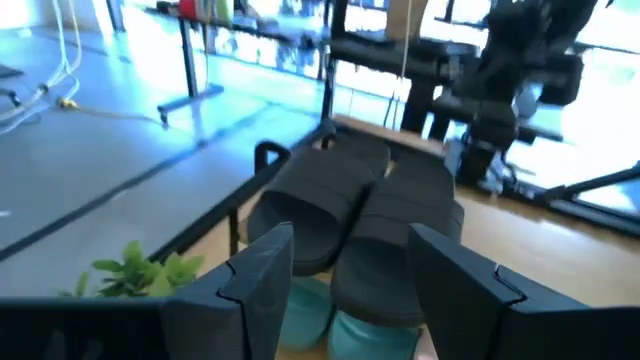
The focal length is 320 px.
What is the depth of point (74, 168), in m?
2.109
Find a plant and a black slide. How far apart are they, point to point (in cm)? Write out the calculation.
Plant: at (141, 278), depth ≈ 29.8 cm
Black slide: at (314, 195), depth ≈ 28.9 cm
Offset across the image ≈ 17.9 cm
Depth offset = 29.8 - 28.9 = 0.9 cm
Distance = sqrt(offset across the image^2 + depth offset^2) = sqrt(17.9^2 + 0.9^2) = 17.9 cm
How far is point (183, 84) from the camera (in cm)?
333.1
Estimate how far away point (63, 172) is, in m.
2.067
